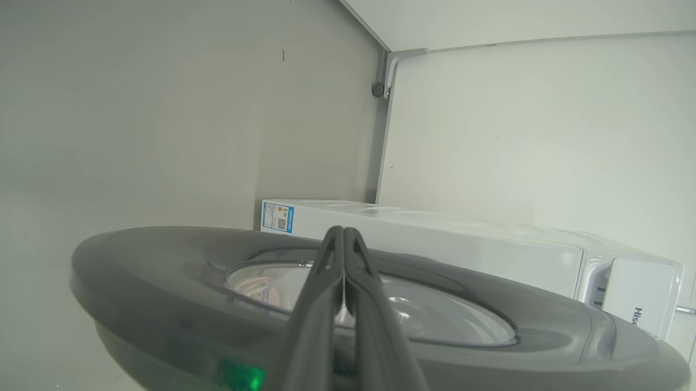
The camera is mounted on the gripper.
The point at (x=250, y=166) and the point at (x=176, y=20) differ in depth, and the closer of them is the point at (x=176, y=20).
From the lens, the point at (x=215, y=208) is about 22.7 inches away.
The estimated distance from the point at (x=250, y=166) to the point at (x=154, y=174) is 8.6 inches.
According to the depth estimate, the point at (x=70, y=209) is 14.6 inches from the camera.
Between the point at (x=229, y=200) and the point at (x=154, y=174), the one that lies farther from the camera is the point at (x=229, y=200).
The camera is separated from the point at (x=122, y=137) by 16.7 inches.
